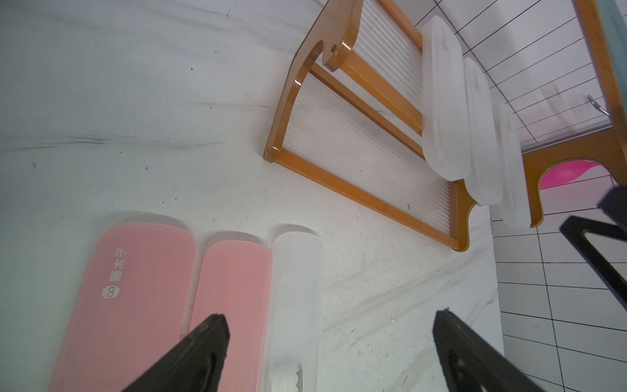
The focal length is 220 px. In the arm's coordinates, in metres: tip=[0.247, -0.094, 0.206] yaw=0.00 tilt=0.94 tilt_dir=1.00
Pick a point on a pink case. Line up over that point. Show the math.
Pink case: at (125, 325)
Going straight down, the gripper lands at: (221, 286)
Offset right in the image ≈ -0.074 m
Offset up in the image ≈ -0.026 m
Image right, in the arm's axes = (cos(yaw), sin(yaw)) = (cos(0.00), sin(0.00)) = (1.000, 0.000)
Image up, in the arm's axes = (-sin(yaw), cos(yaw)) = (0.000, 1.000)
Move = offset right * image right + offset up * image up = -0.074 * (1.000, 0.000) + (-0.026) * (0.000, 1.000) = (-0.074, -0.026) m
Target = tip + move = (0.247, -0.094) + (-0.074, -0.026) = (0.173, -0.120) m
Length of the move = sqrt((-0.074)^2 + (-0.026)^2) = 0.078 m
Lined up before the move (within 0.02 m)? 0.078 >= 0.02, so no
